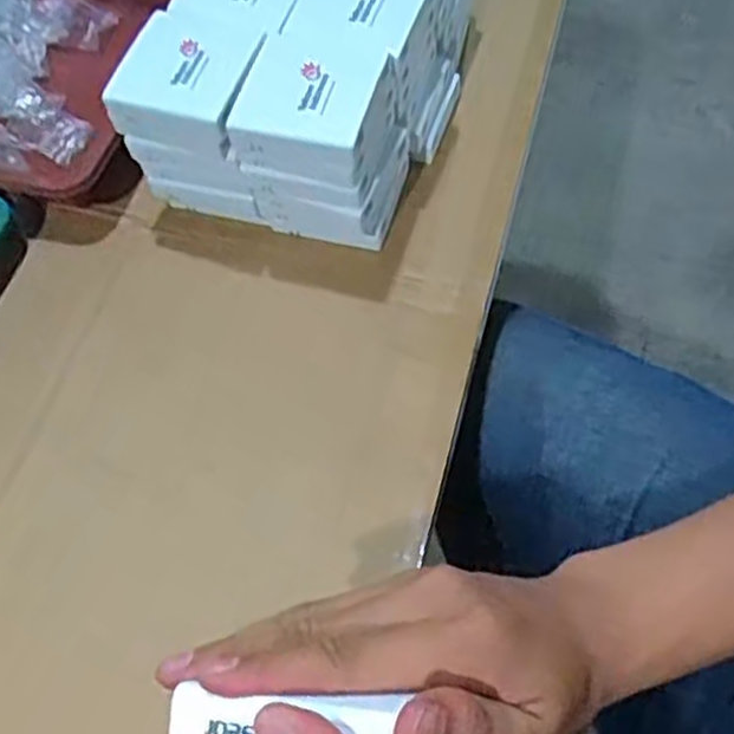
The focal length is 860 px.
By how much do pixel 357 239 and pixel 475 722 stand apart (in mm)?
396

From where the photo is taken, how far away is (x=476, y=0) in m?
0.70

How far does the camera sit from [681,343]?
1.45 metres

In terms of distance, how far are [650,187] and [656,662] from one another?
129.9cm

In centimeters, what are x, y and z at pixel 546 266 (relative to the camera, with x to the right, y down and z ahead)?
(30.4, -17.0, 144.5)

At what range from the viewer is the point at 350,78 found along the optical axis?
53.7cm

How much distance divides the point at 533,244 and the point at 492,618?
1.18m

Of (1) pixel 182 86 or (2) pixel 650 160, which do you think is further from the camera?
(2) pixel 650 160

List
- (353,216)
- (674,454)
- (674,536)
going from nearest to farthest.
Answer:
(674,536) < (674,454) < (353,216)

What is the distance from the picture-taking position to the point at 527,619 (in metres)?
0.32

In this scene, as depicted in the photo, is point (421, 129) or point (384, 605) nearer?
point (384, 605)

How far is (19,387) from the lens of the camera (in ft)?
2.02

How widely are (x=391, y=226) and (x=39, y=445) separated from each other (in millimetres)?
296

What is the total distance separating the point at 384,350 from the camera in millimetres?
589

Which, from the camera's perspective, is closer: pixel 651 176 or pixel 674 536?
pixel 674 536

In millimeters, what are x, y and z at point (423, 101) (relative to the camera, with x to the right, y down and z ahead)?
(42, -195, 623)

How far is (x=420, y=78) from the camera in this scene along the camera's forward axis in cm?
61.0

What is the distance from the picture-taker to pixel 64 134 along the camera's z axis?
0.68 metres

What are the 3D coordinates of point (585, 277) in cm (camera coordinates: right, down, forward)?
(37.1, -15.3, 145.3)

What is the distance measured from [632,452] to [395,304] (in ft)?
0.62

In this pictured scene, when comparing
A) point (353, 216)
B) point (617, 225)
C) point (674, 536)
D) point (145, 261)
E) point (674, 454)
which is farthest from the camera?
point (617, 225)

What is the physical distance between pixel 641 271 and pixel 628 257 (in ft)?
0.11

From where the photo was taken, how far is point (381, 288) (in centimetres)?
61.0
